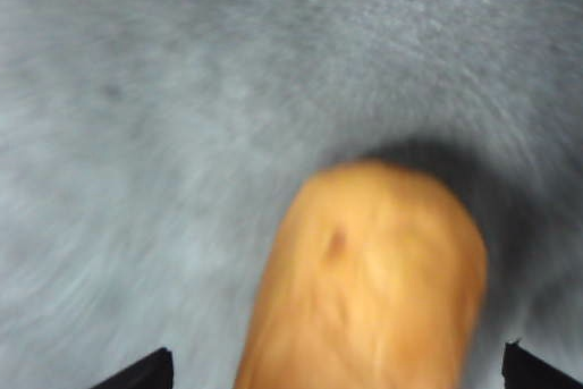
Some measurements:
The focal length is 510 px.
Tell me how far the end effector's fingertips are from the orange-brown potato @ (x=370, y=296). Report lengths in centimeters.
About 3.5 cm.
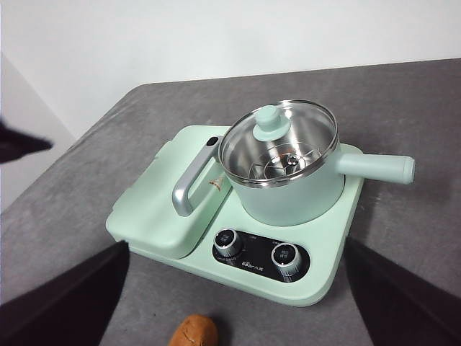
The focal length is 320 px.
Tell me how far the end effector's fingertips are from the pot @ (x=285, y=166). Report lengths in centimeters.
About 30.7 cm.
